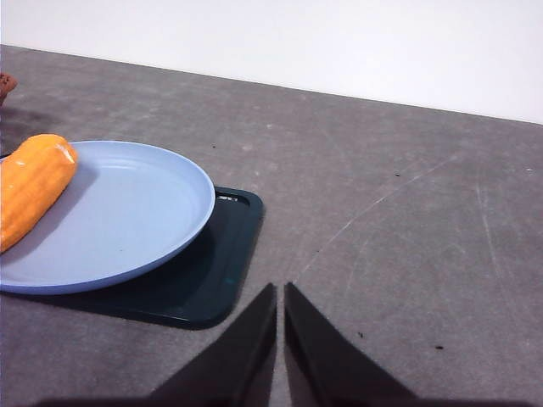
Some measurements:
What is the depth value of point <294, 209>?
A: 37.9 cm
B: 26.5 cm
A: 37.9 cm
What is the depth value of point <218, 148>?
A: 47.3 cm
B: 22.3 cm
A: 47.3 cm
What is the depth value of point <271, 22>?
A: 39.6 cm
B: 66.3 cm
B: 66.3 cm
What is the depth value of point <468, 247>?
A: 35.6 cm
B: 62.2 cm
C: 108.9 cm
A: 35.6 cm
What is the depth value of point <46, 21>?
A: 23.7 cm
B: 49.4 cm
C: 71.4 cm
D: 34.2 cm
C: 71.4 cm
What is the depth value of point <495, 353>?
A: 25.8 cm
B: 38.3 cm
A: 25.8 cm
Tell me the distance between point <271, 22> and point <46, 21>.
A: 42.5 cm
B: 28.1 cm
A: 42.5 cm
